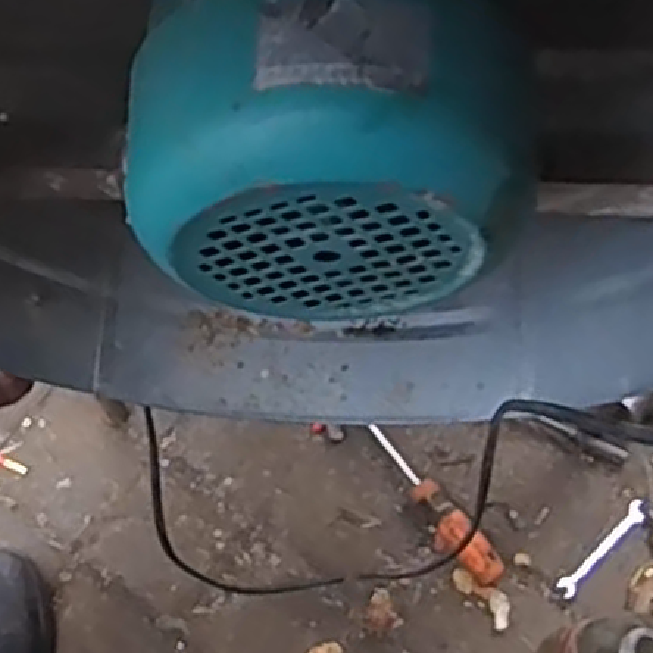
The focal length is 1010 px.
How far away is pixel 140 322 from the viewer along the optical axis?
53.0 centimetres

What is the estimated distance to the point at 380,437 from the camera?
0.96 meters

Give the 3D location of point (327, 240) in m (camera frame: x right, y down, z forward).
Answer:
(0.000, -0.028, 0.345)

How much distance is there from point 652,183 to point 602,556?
0.56 m

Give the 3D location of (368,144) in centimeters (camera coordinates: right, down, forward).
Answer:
(1.1, -5.1, 29.9)

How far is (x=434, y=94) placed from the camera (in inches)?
11.88

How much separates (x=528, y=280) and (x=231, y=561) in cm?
49.4

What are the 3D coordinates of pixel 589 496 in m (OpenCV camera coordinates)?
(0.245, 0.162, 0.952)

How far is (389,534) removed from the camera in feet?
3.03

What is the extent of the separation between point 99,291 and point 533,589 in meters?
0.56

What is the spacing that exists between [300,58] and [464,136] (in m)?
0.05

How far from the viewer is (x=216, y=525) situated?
36.62 inches

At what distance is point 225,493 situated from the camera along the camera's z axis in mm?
941

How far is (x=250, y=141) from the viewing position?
0.30m

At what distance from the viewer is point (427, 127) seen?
300 mm

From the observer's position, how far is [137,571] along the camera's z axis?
90.9 cm

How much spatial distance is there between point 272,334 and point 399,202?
244mm
